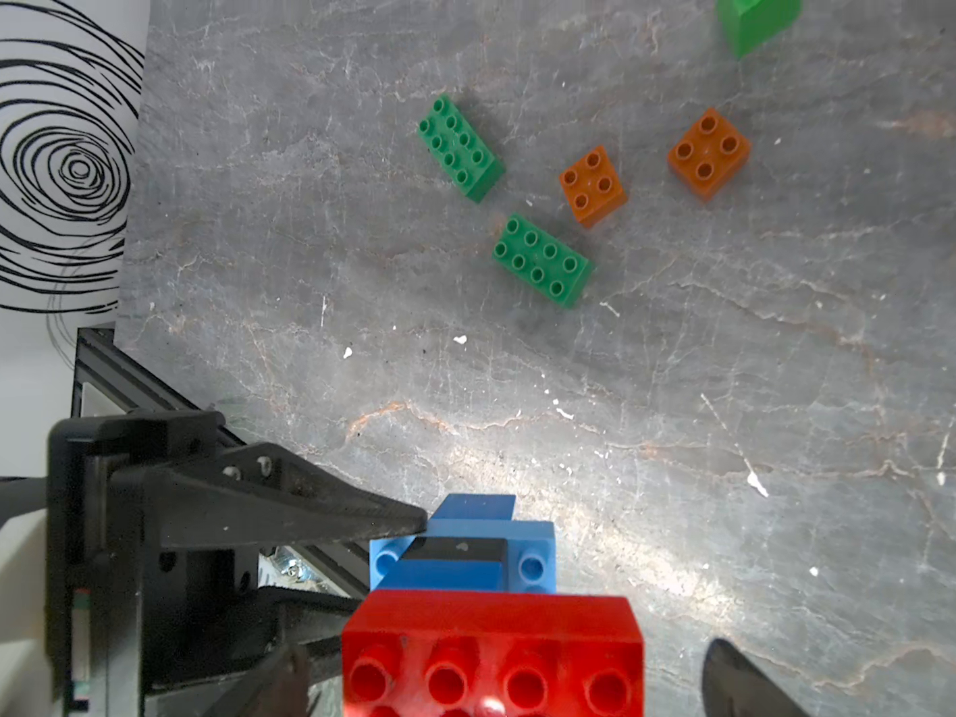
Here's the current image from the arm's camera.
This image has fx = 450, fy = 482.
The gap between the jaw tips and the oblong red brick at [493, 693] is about 0.3 inches.
